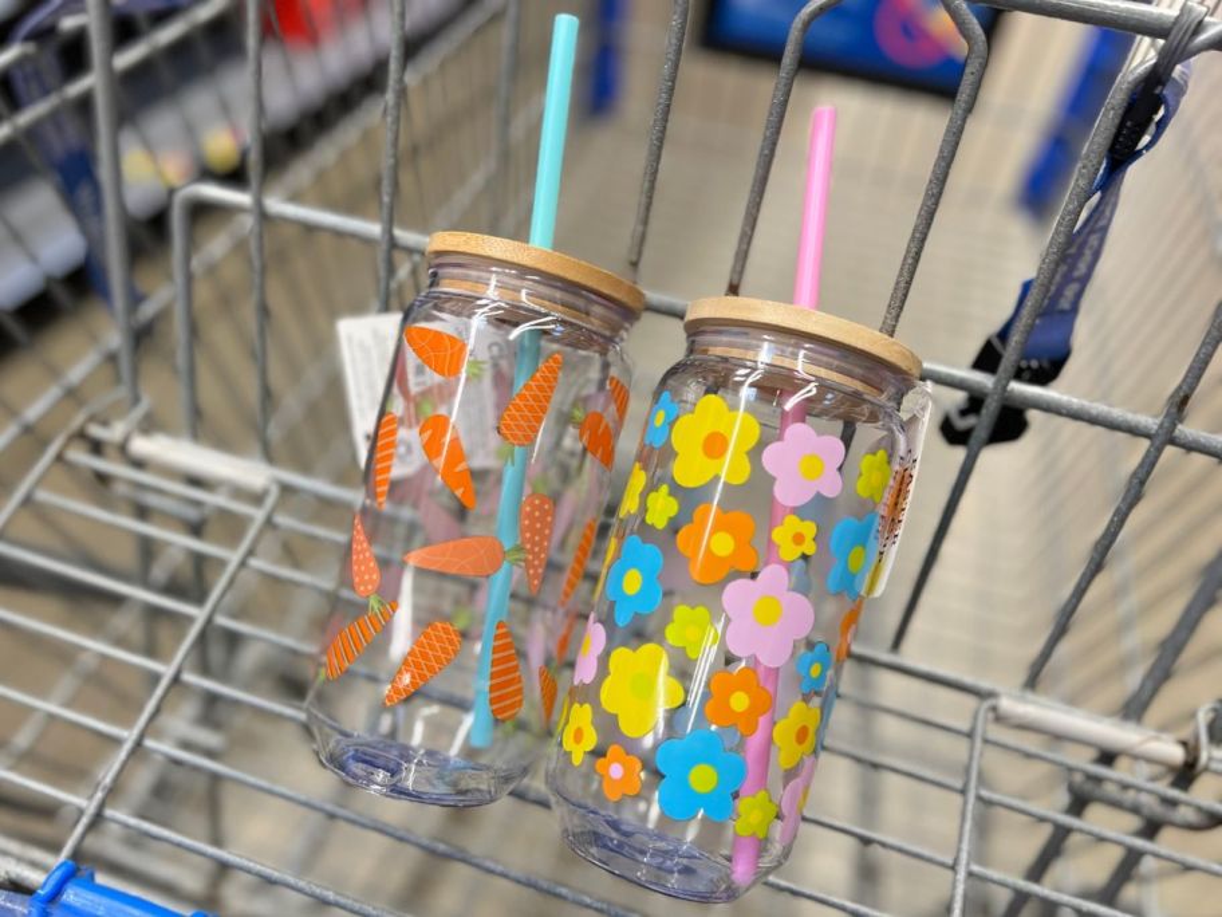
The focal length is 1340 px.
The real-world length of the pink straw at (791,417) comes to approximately 8.2 inches.
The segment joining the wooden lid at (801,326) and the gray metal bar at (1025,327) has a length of 3.2 inches.
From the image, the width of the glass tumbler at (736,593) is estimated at 2.6 inches.
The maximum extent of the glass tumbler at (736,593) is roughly 6.1 inches.
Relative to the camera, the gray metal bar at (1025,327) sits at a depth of 14.7 inches.
